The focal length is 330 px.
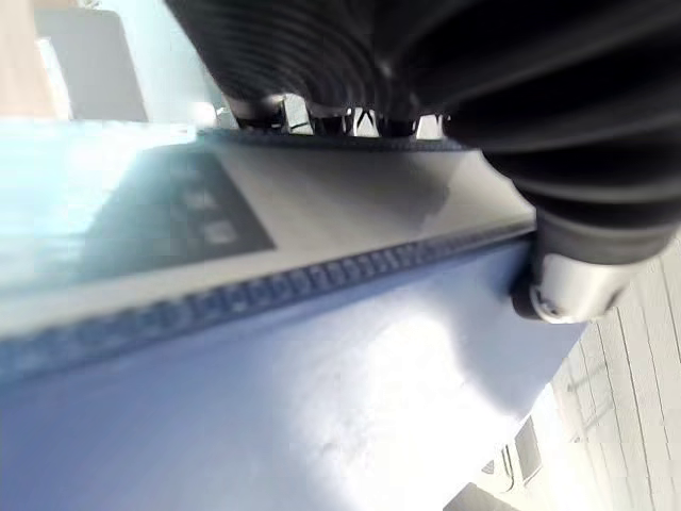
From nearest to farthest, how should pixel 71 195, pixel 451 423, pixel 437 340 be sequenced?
pixel 71 195 < pixel 437 340 < pixel 451 423

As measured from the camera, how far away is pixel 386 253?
0.065 m

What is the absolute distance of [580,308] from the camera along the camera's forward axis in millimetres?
85

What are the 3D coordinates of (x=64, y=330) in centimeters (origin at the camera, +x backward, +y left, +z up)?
(-4.0, 3.4, -0.7)

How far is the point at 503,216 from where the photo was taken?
0.089 m

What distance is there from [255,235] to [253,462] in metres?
0.044

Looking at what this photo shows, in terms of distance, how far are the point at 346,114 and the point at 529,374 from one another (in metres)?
0.123

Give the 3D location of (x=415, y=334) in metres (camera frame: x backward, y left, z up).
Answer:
(-0.075, -0.015, -0.014)

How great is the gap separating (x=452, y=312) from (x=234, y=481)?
0.058 m

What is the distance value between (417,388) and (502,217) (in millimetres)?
50

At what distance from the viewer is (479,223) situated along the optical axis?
0.083 meters

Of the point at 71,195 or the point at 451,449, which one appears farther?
the point at 451,449

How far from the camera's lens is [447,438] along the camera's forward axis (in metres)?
0.119

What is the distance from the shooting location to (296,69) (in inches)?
3.12

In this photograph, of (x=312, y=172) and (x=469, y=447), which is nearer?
(x=312, y=172)

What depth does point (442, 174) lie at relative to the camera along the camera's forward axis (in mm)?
102

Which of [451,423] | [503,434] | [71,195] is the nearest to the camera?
[71,195]

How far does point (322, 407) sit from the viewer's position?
6.9 cm

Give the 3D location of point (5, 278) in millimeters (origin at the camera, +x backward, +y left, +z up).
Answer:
(-43, 44, 0)

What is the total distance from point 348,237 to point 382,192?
23mm

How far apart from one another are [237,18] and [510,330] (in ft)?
0.349

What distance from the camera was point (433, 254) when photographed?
68 millimetres

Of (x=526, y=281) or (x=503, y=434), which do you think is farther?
(x=503, y=434)
